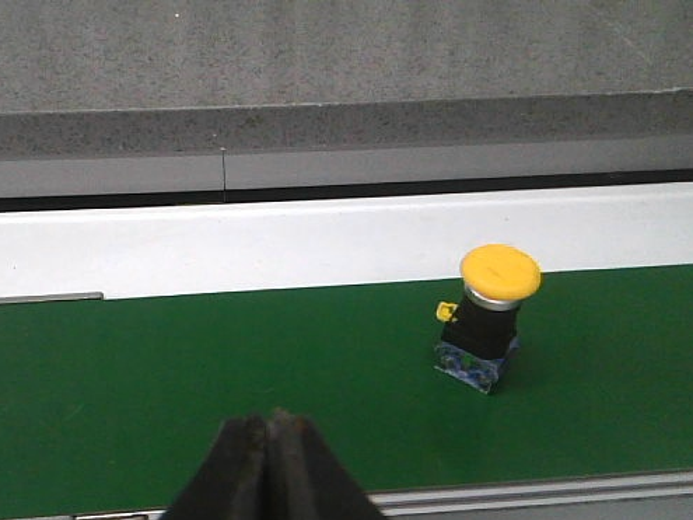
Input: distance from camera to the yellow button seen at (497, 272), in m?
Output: 0.341 m
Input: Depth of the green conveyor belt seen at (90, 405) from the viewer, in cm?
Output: 36.9 cm
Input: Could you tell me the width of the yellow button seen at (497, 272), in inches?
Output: 1.5 in
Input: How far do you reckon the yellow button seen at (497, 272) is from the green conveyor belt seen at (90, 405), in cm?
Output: 22.2 cm
